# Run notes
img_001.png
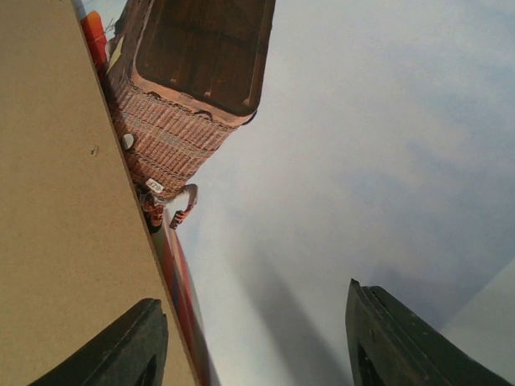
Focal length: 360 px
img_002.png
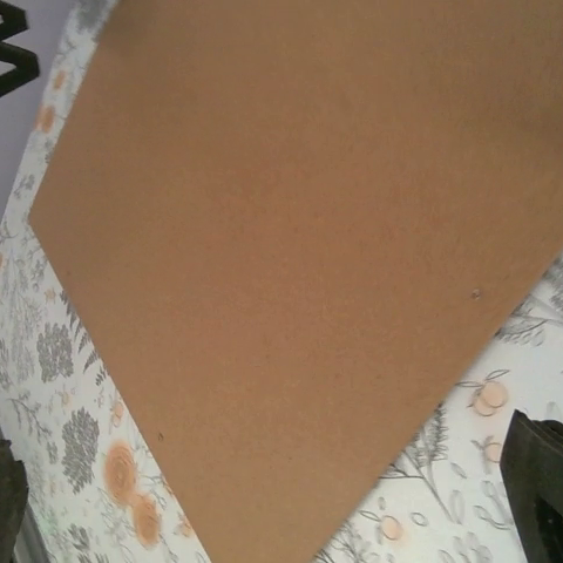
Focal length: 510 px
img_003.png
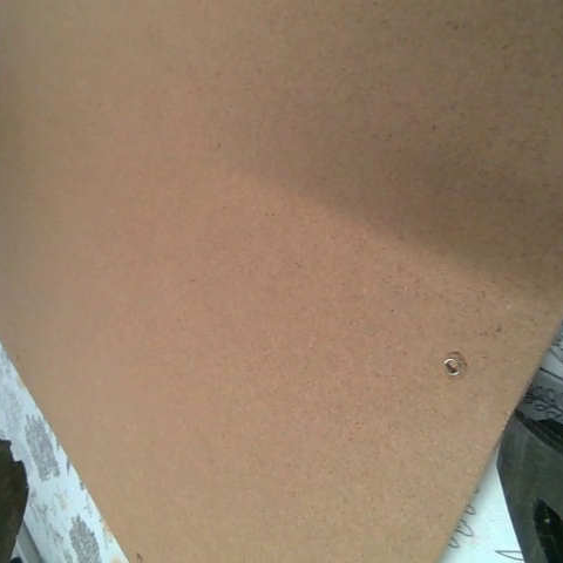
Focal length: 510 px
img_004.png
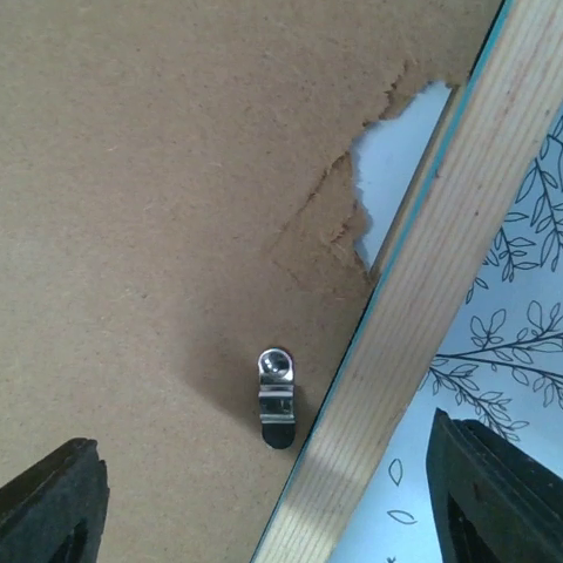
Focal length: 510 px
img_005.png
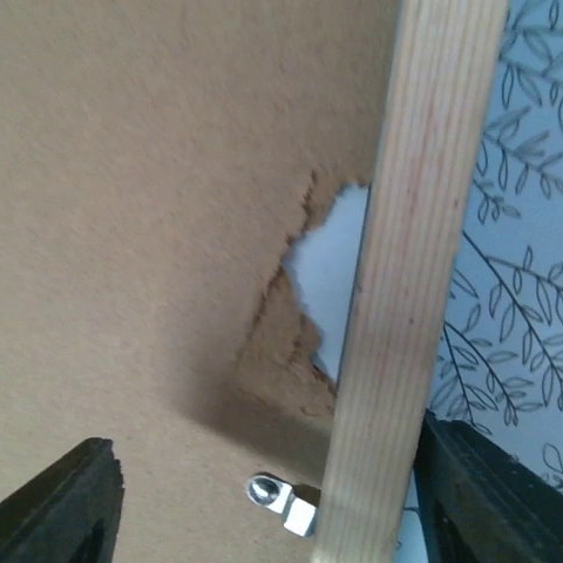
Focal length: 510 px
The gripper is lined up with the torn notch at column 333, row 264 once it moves 1 centimeter right and 3 centimeters up.
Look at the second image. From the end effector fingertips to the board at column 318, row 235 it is 16 centimeters.
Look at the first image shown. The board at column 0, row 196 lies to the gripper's left.
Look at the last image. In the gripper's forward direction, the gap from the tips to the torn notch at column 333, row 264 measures 2 centimeters.
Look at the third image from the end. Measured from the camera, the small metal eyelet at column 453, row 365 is 10 centimeters away.
